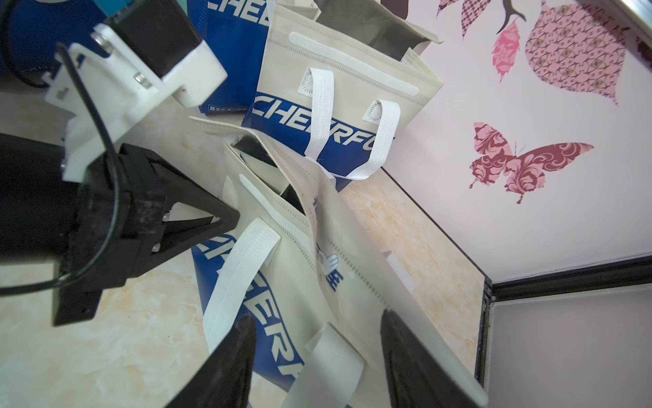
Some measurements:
Prompt: Which way should you move, and how far in each direction, so you point directly at the white handle in centimetres? Count right and down as positive.
Response: 0.8, 3.7

Prompt: Distance the end effector must still advance to come level with the white handle in centimetres?
Response: 1.0

